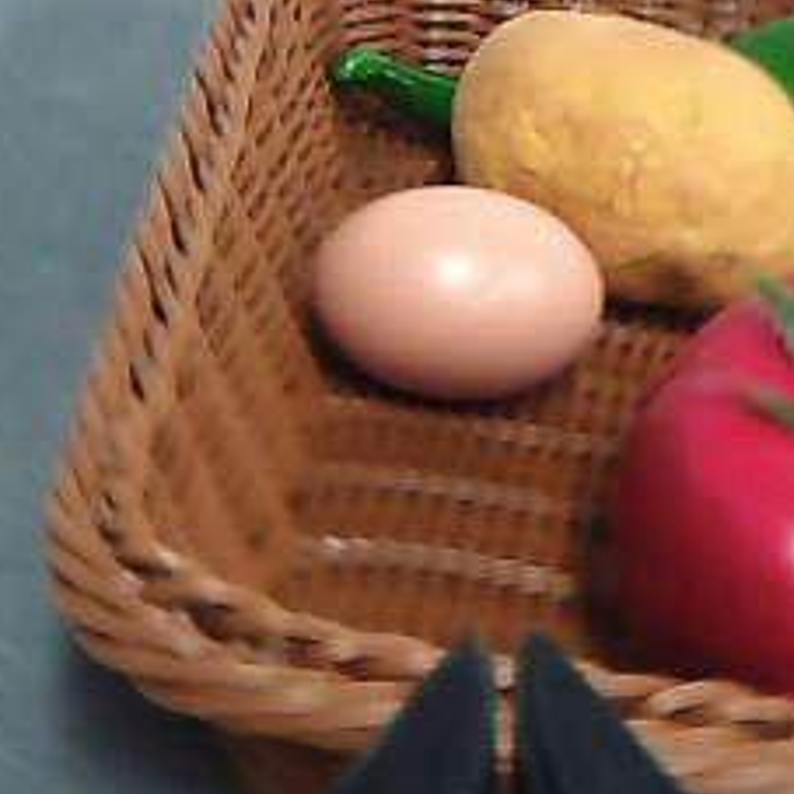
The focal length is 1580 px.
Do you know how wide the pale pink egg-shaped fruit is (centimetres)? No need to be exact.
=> About 6 centimetres
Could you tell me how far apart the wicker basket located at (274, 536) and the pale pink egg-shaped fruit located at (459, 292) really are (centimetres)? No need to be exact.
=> About 6 centimetres
